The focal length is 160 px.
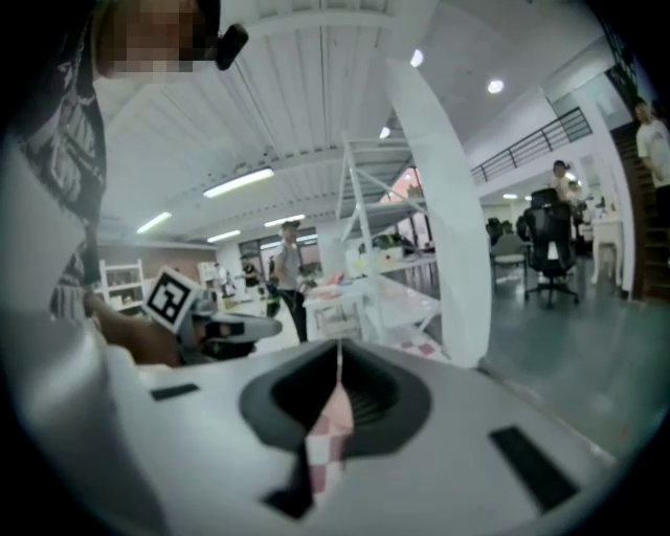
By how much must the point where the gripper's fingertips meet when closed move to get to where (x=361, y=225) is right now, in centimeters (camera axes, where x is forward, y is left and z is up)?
(84.2, -13.7, 28.2)

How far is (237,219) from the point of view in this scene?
13.219 feet

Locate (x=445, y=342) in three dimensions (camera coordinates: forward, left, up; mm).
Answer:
(908, -731, -561)

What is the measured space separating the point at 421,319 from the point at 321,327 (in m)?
1.859

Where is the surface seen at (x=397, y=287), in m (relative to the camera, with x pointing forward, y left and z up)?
(1.878, -0.705, -0.308)

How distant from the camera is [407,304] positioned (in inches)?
51.50

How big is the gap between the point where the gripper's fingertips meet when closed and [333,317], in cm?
295.1

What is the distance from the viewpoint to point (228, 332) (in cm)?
17.2

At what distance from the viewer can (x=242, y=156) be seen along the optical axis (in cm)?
184.0

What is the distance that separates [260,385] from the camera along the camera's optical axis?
5.3cm

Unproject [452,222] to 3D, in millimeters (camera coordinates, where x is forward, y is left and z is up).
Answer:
(749, -620, 222)

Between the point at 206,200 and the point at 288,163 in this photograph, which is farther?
the point at 206,200

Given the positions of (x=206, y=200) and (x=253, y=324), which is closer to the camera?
(x=253, y=324)

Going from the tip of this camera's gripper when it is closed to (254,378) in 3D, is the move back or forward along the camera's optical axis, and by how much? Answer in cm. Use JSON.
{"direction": "back", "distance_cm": 5.0}

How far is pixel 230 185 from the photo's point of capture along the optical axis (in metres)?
1.931

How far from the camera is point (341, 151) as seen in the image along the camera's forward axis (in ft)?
7.258

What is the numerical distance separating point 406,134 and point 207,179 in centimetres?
300.3

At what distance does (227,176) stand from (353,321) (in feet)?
10.873

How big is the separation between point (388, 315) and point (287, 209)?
397.7cm

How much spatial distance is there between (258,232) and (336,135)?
354.7 centimetres

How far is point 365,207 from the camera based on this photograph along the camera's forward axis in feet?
3.165

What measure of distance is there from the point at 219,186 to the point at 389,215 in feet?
7.836

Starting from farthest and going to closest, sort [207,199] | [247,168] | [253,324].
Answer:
1. [207,199]
2. [247,168]
3. [253,324]

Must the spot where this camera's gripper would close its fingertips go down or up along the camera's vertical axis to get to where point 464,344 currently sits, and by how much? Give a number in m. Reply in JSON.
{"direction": "down", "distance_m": 0.456}

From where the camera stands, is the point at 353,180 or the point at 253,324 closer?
the point at 253,324

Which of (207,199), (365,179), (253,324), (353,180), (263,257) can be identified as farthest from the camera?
(263,257)

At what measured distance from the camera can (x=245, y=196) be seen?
10.064ft
